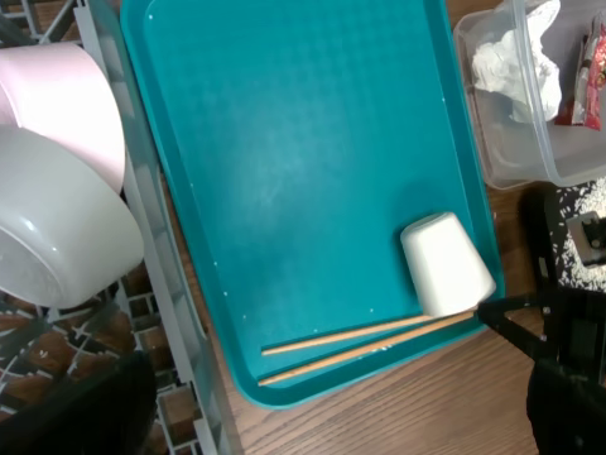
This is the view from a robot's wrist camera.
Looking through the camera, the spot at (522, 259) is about 45.5 centimeters away.
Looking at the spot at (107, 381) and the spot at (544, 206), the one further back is the spot at (544, 206).
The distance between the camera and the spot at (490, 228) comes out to 42.7 centimeters.
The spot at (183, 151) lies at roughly 38.2 centimeters from the camera.
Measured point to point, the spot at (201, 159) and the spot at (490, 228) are 30.4 centimeters apart.
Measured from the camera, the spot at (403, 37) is 41.2 centimeters away.
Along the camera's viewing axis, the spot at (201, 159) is 38.5 centimeters out.
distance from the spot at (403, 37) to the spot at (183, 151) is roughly 24.6 centimeters
